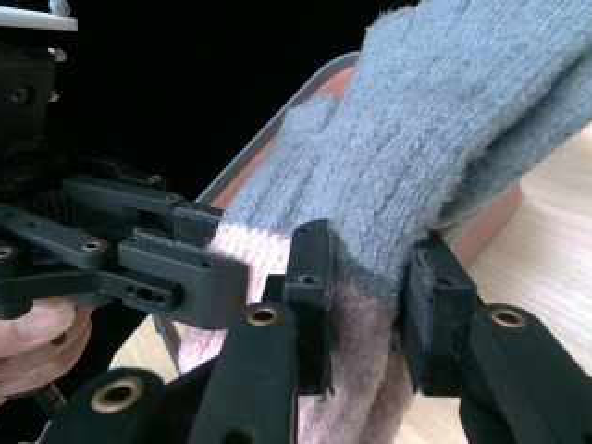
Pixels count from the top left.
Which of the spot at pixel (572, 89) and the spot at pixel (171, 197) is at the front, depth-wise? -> the spot at pixel (572, 89)
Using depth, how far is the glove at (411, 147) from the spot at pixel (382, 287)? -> 0.035 meters
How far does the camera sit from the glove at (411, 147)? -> 0.097 meters
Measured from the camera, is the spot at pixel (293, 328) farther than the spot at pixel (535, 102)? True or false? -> false
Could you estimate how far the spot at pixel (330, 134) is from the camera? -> 0.144 meters
